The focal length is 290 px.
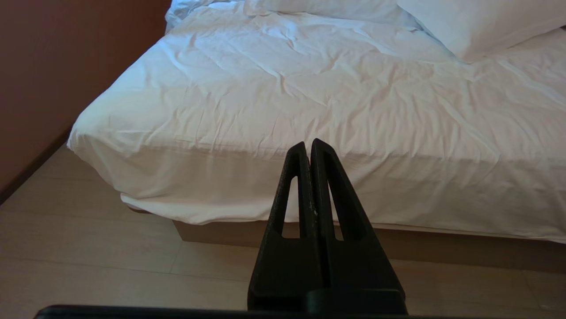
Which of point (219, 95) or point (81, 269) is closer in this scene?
point (219, 95)

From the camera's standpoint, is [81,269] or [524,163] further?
[81,269]

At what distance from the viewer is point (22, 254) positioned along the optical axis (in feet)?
3.66

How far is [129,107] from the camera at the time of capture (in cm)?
75.1

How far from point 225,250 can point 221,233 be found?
78 millimetres

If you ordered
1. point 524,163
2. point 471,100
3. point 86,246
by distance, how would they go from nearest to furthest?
point 524,163, point 471,100, point 86,246

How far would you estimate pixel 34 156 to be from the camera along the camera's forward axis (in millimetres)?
1440

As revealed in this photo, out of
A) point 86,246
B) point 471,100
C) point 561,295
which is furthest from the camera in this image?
point 86,246

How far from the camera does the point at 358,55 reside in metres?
0.94

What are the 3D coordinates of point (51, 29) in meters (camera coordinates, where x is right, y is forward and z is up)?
(-1.188, 1.488, 0.702)

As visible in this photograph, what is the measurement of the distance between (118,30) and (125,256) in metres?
1.63

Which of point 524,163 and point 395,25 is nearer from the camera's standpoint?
point 524,163

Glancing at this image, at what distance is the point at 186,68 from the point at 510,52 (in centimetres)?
103.4

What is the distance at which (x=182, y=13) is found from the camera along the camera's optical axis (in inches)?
56.58

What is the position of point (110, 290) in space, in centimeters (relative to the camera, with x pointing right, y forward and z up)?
(-59.6, 100.5, -44.2)

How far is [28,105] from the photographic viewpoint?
1.39 metres

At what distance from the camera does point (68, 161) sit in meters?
1.45

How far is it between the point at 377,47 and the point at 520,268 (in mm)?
901

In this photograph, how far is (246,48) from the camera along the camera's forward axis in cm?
99.8

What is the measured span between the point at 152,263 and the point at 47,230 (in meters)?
0.51

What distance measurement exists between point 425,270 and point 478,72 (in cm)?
66.0

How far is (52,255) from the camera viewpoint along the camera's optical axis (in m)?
1.11

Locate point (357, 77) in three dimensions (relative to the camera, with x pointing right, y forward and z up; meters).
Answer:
(0.223, 0.830, 0.251)
